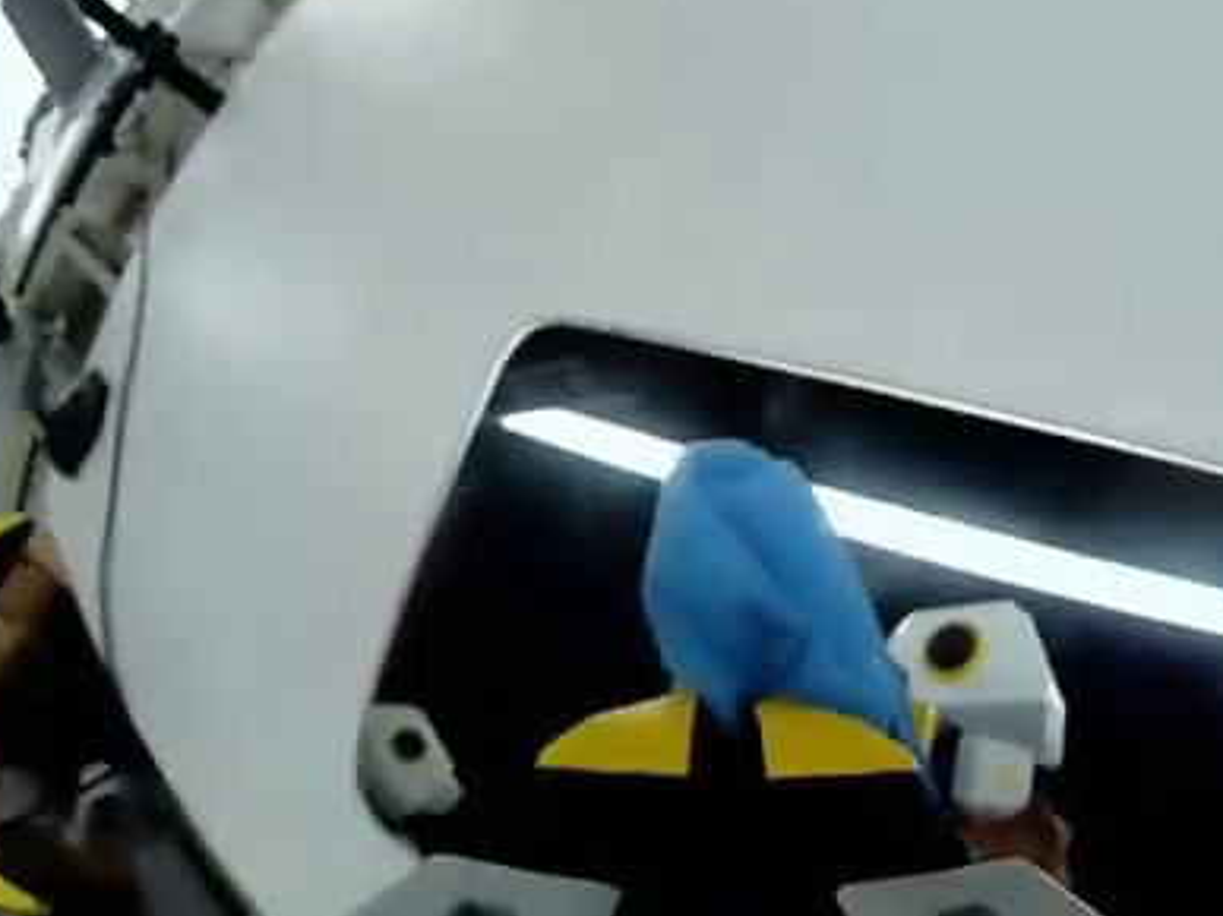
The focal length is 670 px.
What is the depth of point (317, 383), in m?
0.235
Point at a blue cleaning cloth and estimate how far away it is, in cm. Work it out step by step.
Position in the image: (763, 614)
Edge pixels: (666, 660), (857, 576)
Apparent size = sqrt((857 - 666)^2 + (660 - 576)^2) = 209 px
Real size: about 3.8 cm
Depth = focal length * real size / apparent size = 670 * 3.8 / 209 = 12.2 cm
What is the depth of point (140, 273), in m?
0.409
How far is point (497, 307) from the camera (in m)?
0.208
